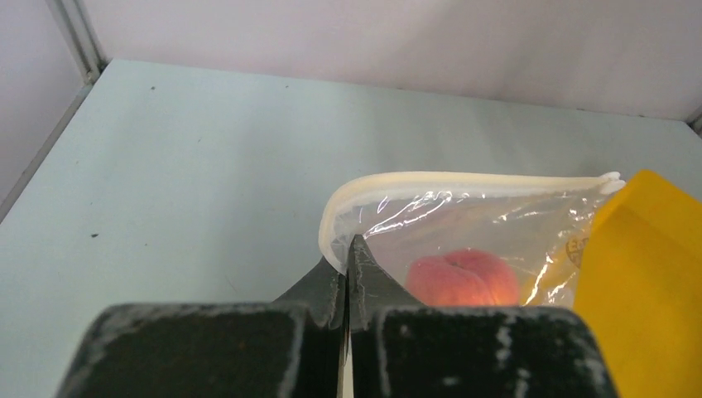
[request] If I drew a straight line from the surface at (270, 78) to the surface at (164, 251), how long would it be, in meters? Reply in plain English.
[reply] Roughly 0.350 meters in a straight line.
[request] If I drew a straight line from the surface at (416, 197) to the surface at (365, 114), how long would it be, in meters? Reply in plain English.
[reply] Roughly 0.424 meters in a straight line.
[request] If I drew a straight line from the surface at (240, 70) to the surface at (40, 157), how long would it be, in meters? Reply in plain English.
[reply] Roughly 0.307 meters in a straight line.
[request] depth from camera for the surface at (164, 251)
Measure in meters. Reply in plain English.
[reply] Somewhere near 0.372 meters.
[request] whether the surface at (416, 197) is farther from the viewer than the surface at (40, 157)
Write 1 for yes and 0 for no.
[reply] 0
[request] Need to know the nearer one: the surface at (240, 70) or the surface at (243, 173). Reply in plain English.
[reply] The surface at (243, 173), by the look of it.
